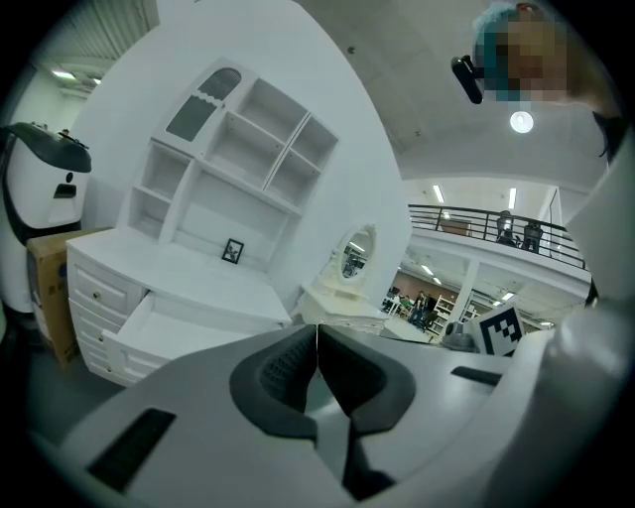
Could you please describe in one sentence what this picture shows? A wide-angle view over a black-jawed gripper shows a white desk with shelves and an open drawer, a white vanity with a mirror, a person with a blurred face at the upper right, and a railed balcony in the background.
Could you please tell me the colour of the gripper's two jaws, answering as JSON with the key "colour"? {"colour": "black"}
How far is point (356, 309) located from the point at (199, 263)? 4.6ft
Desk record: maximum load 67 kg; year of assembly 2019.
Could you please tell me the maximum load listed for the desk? 67 kg
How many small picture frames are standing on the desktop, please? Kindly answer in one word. One
